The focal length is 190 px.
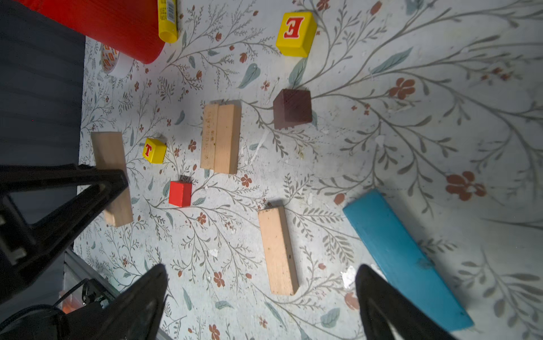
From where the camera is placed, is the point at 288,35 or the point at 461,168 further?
the point at 288,35

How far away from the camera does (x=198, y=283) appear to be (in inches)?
10.14

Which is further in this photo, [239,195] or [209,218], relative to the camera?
[209,218]

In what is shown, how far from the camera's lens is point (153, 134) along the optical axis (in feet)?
1.068

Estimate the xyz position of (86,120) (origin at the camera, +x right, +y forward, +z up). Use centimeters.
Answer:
(-44.6, 48.5, 10.8)

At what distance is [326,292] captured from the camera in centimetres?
17.2

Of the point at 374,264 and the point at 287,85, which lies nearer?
the point at 374,264

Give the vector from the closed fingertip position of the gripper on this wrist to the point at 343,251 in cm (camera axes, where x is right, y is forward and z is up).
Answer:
(7.2, 7.1, -1.9)

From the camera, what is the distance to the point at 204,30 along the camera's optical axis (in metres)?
0.265

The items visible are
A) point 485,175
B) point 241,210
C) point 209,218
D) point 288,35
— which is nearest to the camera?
point 485,175

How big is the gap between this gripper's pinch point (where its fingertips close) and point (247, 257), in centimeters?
13.4

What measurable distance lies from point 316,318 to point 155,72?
394 mm

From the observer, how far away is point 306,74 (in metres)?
0.187

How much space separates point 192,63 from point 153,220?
0.240 meters

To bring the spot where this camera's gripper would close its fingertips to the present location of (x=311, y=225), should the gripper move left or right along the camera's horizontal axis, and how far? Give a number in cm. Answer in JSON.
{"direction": "right", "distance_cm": 4.8}

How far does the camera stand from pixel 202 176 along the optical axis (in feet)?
0.852

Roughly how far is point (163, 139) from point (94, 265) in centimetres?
36.5

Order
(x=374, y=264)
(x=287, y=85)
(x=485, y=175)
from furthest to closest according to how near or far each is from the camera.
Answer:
1. (x=287, y=85)
2. (x=374, y=264)
3. (x=485, y=175)

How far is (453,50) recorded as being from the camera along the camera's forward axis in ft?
0.432

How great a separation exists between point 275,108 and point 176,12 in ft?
0.811

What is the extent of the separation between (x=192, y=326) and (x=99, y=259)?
0.310 m

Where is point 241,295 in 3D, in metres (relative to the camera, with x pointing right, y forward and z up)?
(-0.023, 0.220, -0.139)

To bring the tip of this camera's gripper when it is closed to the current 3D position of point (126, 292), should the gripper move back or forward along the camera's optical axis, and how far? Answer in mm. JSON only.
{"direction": "back", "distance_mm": 23}

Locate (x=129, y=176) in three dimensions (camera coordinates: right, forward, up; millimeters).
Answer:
(-252, 364, -19)

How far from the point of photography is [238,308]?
0.222 meters

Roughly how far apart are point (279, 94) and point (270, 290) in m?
0.189

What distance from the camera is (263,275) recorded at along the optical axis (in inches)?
8.11
